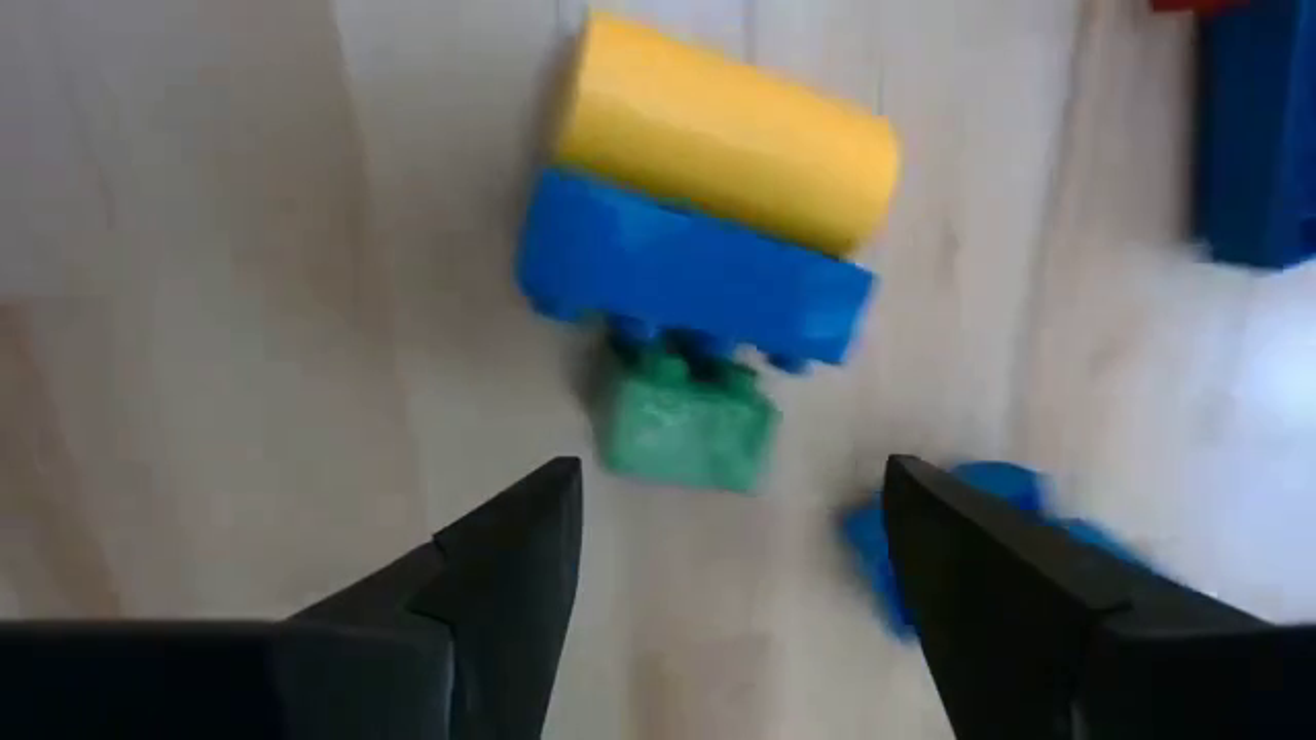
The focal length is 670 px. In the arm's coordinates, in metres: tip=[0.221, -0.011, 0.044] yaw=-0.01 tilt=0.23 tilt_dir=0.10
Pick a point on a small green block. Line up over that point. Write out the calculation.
Small green block: pixel (687, 422)
Spot straight below the gripper: (672, 398)
Offset right in the picture ≈ 0.004 m
Offset up in the picture ≈ -0.006 m
Picture right, in the arm's axes = (cos(yaw), sin(yaw)) = (cos(-0.01), sin(-0.01)) = (1.000, -0.010)
Picture up, in the arm's axes = (-sin(yaw), cos(yaw)) = (0.010, 1.000)
Move = offset right × picture right + offset up × picture up = 0.004 × (1.000, -0.010) + (-0.006) × (0.010, 1.000) = (0.004, -0.006) m
New position = tip + move = (0.221, -0.011) + (0.004, -0.006) = (0.225, -0.017) m
Distance to move = √(0.004² + (-0.006)²) = 0.007 m
Lined up already (within 0.02 m)? 0.007 < 0.02, so yes
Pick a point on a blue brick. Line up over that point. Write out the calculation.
Blue brick: pixel (691, 270)
Spot straight below the gripper: (672, 398)
Offset right in the picture ≈ 0.000 m
Offset up in the picture ≈ 0.031 m
Picture right, in the arm's axes = (cos(yaw), sin(yaw)) = (cos(-0.01), sin(-0.01)) = (1.000, -0.010)
Picture up, in the arm's axes = (-sin(yaw), cos(yaw)) = (0.010, 1.000)
Move = offset right × picture right + offset up × picture up = 0.000 × (1.000, -0.010) + 0.031 × (0.010, 1.000) = (0.000, 0.031) m
New position = tip + move = (0.221, -0.011) + (0.000, 0.031) = (0.221, 0.020) m
Distance to move = √(0.000² + 0.031²) = 0.031 m
Lined up already (within 0.02 m)? 0.031 ≥ 0.02, so no
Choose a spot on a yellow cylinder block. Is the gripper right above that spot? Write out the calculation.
Yellow cylinder block: pixel (720, 134)
Spot straight below the gripper: (672, 398)
Offset right in the picture ≈ 0.004 m
Offset up in the picture ≈ 0.055 m
Picture right, in the arm's axes = (cos(yaw), sin(yaw)) = (cos(-0.01), sin(-0.01)) = (1.000, -0.010)
Picture up, in the arm's axes = (-sin(yaw), cos(yaw)) = (0.010, 1.000)
Move = offset right × picture right + offset up × picture up = 0.004 × (1.000, -0.010) + 0.055 × (0.010, 1.000) = (0.005, 0.055) m
New position = tip + move = (0.221, -0.011) + (0.005, 0.055) = (0.226, 0.044) m
Distance to move = √(0.005² + 0.055²) = 0.055 m
Lined up (within 0.02 m)? 0.055 ≥ 0.02, so no
